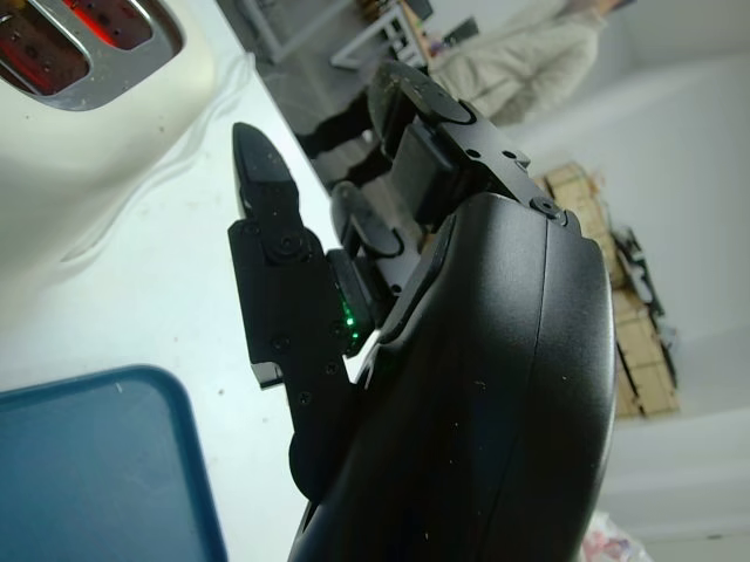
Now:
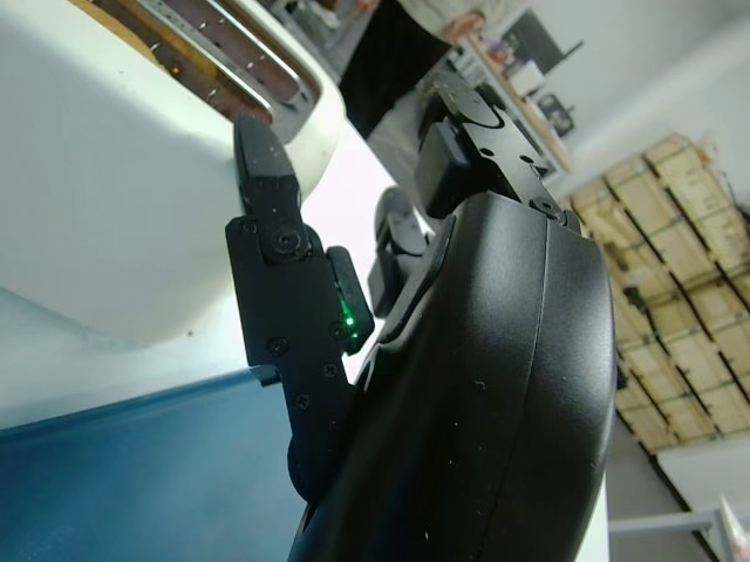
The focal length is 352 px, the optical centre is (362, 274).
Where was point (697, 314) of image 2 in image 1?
hidden
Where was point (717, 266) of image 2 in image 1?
hidden
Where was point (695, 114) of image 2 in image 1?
[592, 147]
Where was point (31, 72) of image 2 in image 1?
out of view
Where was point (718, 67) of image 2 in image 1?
[619, 109]
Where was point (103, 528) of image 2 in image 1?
out of view
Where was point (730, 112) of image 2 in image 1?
[621, 151]
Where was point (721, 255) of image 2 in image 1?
hidden
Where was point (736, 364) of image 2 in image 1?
hidden
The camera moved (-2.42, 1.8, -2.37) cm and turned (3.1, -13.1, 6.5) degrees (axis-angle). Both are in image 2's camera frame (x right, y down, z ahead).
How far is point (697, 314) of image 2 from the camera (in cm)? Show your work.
In image 1: hidden, so can't triangulate
Depth by eye ~ 214.9 cm
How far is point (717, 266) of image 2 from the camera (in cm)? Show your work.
In image 1: hidden, so can't triangulate
Depth by eye ~ 206.4 cm
